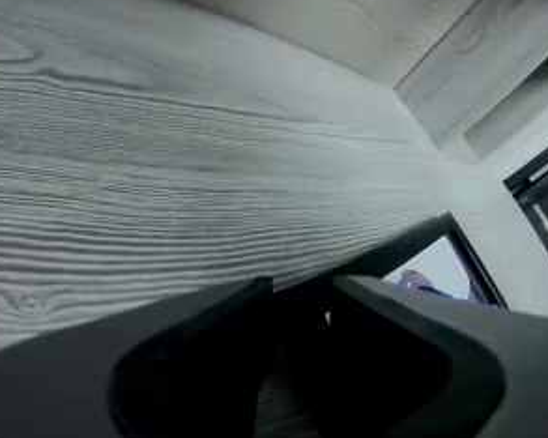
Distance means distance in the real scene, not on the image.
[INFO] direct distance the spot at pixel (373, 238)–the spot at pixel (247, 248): 8.6 centimeters
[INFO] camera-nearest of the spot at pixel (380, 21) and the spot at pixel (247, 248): the spot at pixel (247, 248)
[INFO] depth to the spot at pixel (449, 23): 29.7 centimeters
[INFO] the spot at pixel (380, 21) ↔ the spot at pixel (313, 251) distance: 31.1 centimeters
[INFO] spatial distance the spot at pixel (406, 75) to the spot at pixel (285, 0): 25.6 centimeters
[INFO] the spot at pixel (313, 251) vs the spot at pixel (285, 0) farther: the spot at pixel (285, 0)
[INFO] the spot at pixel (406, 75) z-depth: 38.0 centimeters
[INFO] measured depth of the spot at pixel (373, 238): 17.0 centimeters
